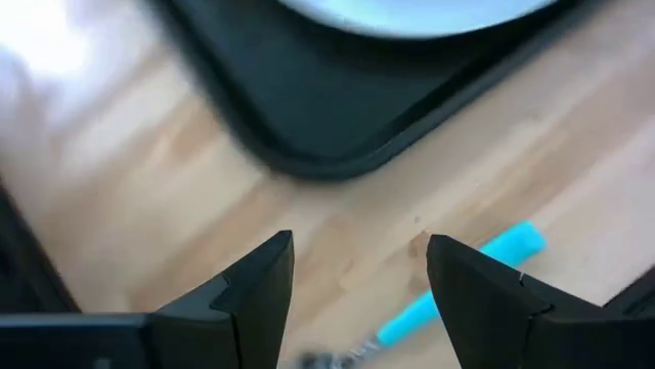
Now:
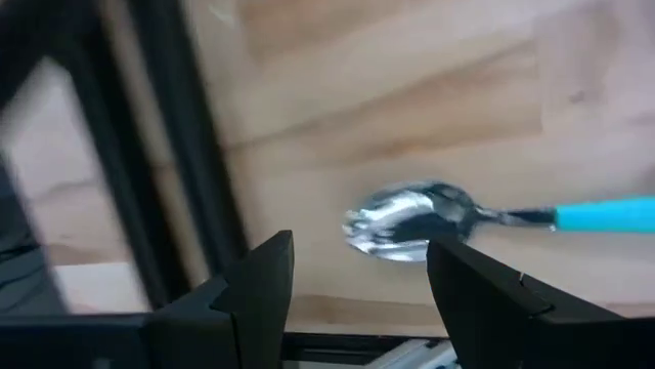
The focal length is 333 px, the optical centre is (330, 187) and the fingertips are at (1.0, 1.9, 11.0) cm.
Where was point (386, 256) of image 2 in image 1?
out of view
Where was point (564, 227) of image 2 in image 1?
[386, 343]
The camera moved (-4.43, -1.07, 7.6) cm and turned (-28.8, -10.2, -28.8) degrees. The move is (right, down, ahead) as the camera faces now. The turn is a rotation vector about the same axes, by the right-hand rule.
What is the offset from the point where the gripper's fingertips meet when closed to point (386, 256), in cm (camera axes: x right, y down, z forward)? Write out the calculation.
Match in image 1: out of view, so can't triangulate
Depth by eye ≈ 16.1 cm
Right of the camera = (x - centre x) * depth / focal length = (386 - 330) * 16.1 / 333 = 2.7 cm
Down from the camera = (y - centre y) * depth / focal length = (256 - 187) * 16.1 / 333 = 3.3 cm
Offset = (right, down, depth) - fingertips = (2.7, 3.3, 16.1) - (1.0, 1.9, 11.0) = (1.7, 1.4, 5.1) cm
Between the fingers? no
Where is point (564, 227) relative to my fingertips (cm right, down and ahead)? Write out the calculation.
Match in image 1: (386, 343)
Lens distortion: small
Without the rotation = (386, 343) rotated by (28.8, 10.2, 28.8) degrees = (401, 194)
Parallax in x = 401 - 564 = -163 px
Pixels from centre = 401 - 330 = 71 px
Depth = (focal length * move right - pixels from centre * move ahead) / parallax = (333 * (-4.43) - 71 * 7.6) / (-163) = (-1475.19 - 539.6) / (-163) = -2014.79 / (-163) = 12.4 cm
Right of the camera = (x - centre x) * depth / focal length = (564 - 330) * 12.4 / 333 = 8.7 cm
Down from the camera = (y - centre y) * depth / focal length = (227 - 187) * 12.4 / 333 = 1.5 cm
Offset = (right, down, depth) - fingertips = (8.7, 1.5, 12.4) - (1.0, 1.9, 11.0) = (7.7, -0.4, 1.4) cm
Between the fingers? no
